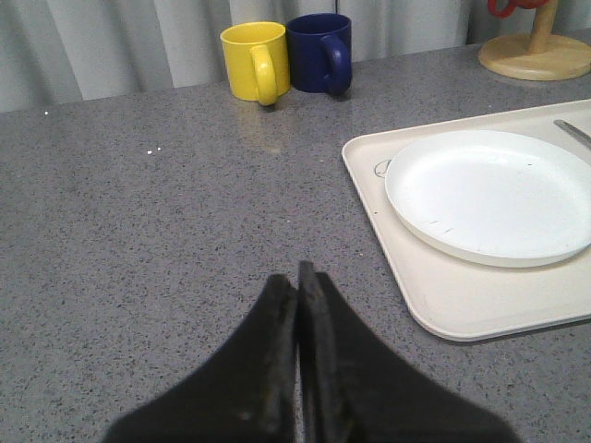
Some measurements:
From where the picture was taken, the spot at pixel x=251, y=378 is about 0.071 m away.
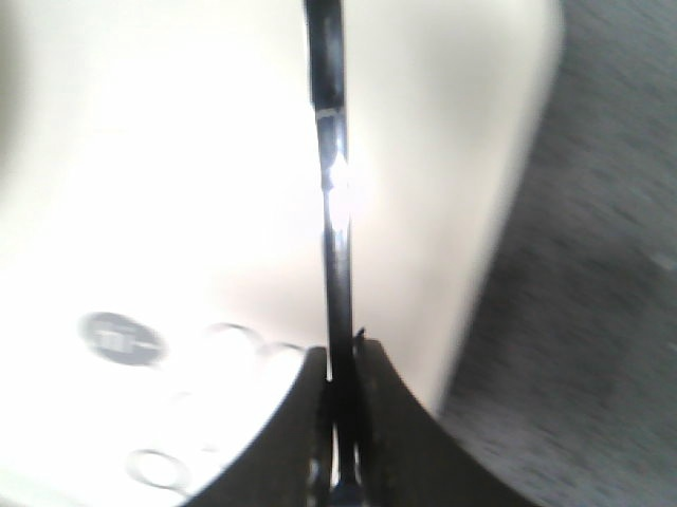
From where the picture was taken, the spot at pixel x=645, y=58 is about 0.186 m away.
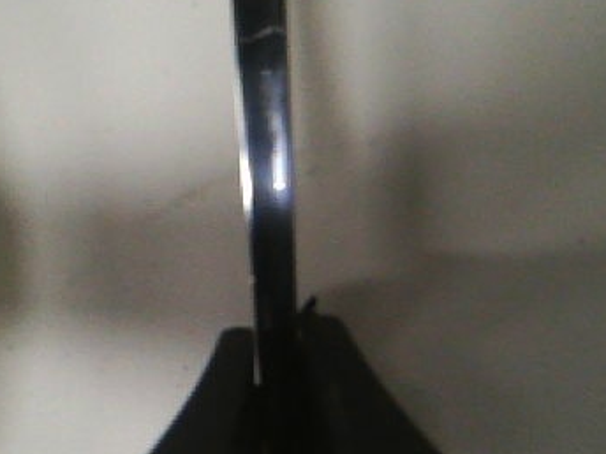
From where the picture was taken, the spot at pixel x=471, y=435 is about 0.131 m away.
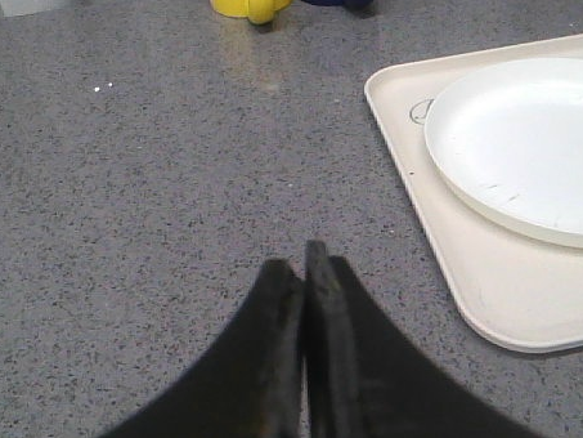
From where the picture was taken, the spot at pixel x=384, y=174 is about 0.417 m away.
